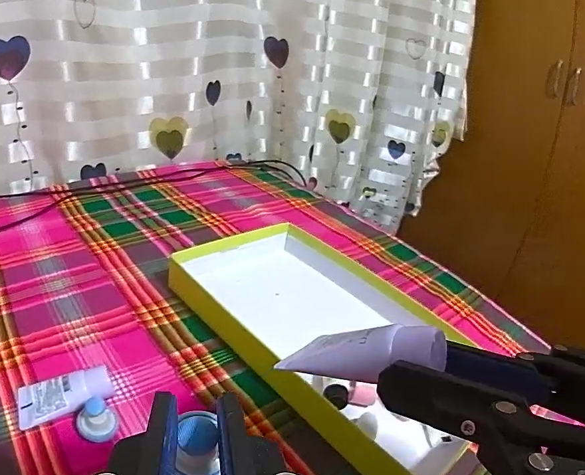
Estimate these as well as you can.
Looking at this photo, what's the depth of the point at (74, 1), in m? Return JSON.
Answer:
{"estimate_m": 0.452}
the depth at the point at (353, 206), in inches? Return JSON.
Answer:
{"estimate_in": 43.3}
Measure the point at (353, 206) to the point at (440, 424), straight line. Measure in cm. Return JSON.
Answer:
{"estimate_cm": 99.8}
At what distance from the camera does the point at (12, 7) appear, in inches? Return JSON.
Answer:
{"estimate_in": 15.8}
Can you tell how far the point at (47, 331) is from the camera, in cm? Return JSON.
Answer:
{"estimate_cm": 28.0}
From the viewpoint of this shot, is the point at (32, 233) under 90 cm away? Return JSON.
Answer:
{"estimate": true}
